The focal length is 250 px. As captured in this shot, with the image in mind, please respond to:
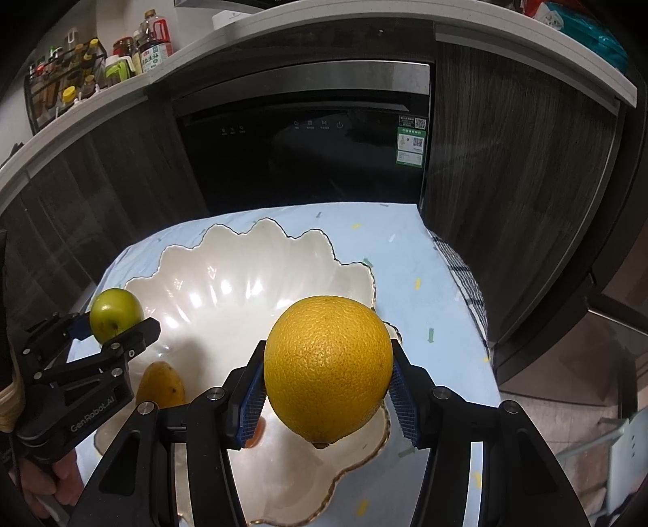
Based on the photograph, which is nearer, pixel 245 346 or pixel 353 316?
pixel 353 316

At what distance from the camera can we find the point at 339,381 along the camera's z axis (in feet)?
0.257

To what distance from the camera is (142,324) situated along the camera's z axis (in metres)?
0.137

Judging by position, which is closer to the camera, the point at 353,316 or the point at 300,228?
the point at 353,316

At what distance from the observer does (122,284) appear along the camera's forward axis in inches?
11.96

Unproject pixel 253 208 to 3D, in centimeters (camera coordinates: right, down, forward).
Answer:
(-19.0, -18.1, 60.3)

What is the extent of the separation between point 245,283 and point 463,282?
0.801 ft

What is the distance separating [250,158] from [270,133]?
3.50 inches

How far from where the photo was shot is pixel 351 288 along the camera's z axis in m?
0.201

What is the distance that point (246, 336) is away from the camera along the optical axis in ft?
0.770

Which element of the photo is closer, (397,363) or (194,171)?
(397,363)

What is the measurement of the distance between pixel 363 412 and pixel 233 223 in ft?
1.166

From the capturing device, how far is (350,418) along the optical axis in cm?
7.9

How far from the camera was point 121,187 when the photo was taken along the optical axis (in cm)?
42.0

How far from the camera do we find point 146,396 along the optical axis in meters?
0.157

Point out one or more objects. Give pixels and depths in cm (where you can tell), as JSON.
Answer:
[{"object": "mango", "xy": [160, 384], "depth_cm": 16.9}, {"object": "apple", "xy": [115, 314], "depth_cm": 12.3}, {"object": "small orange-red fruit", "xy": [256, 434]}]

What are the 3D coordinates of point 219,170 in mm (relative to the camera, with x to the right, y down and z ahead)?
(-272, -273, 544)

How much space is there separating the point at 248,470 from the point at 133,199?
640 millimetres
